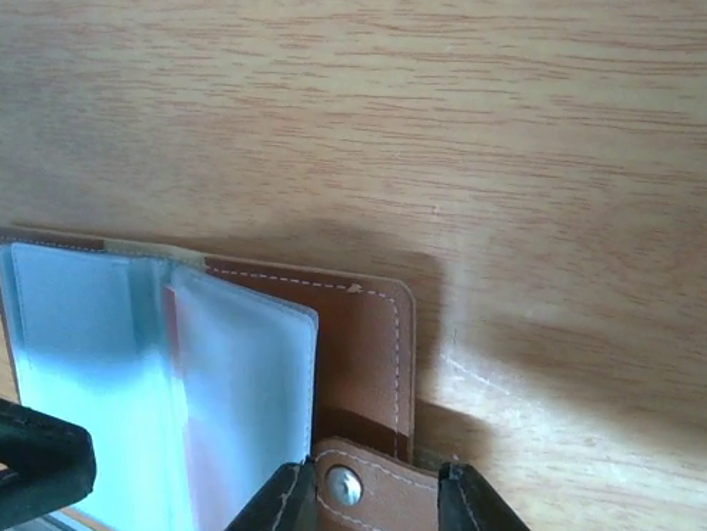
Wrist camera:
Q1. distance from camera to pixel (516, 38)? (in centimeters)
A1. ~10.6 centimetres

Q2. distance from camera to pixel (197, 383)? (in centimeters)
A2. ~14.8 centimetres

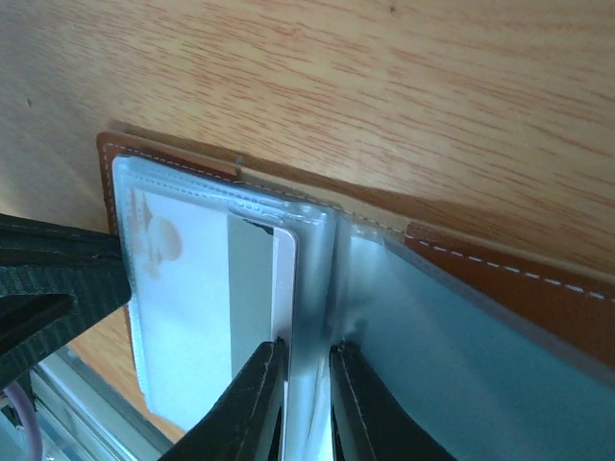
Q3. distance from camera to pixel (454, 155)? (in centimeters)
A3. ~6.9 centimetres

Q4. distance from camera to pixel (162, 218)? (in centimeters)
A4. ~10.2 centimetres

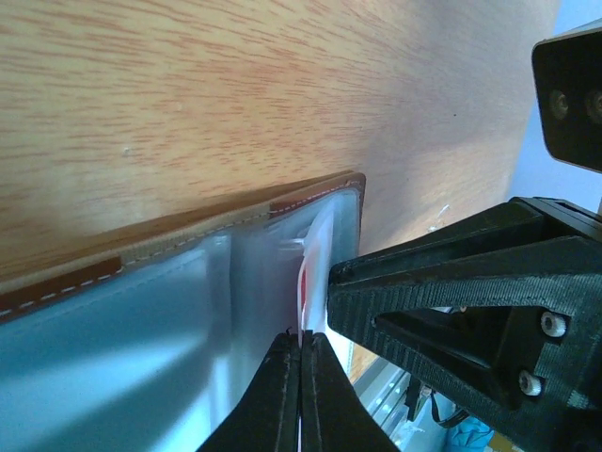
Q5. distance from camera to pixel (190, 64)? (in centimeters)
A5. ~7.5 centimetres

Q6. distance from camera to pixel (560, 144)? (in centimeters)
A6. ~12.9 centimetres

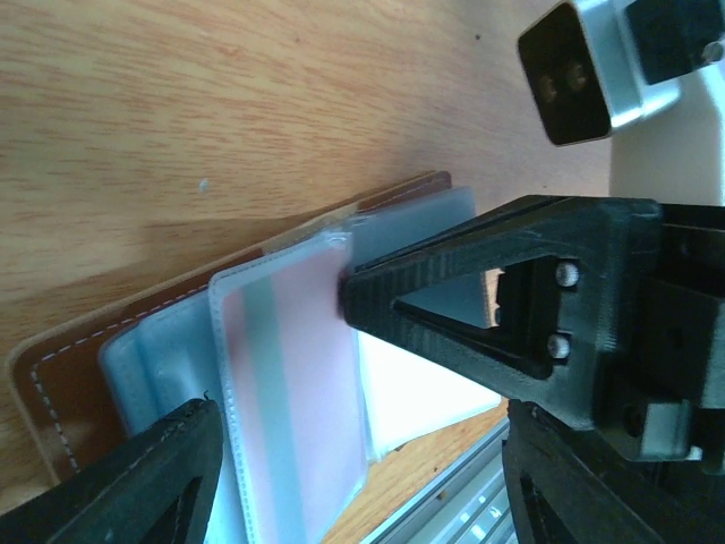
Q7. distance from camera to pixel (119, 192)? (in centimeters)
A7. ~9.3 centimetres

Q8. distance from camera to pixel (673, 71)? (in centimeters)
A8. ~11.8 centimetres

